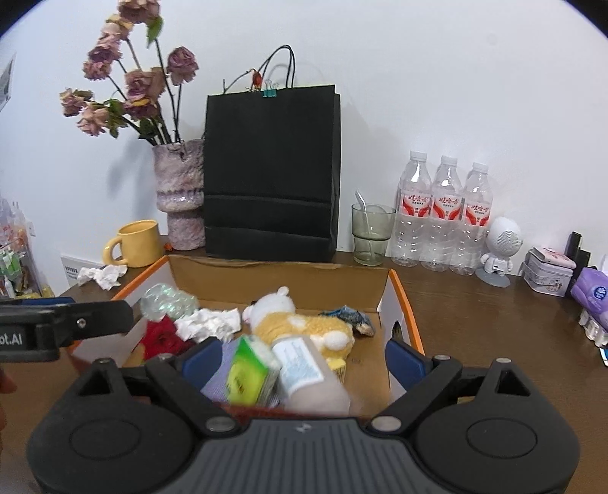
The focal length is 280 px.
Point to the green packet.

x=247, y=374

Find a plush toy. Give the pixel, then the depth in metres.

x=300, y=323, 0.28 metres

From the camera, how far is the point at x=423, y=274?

0.52 metres

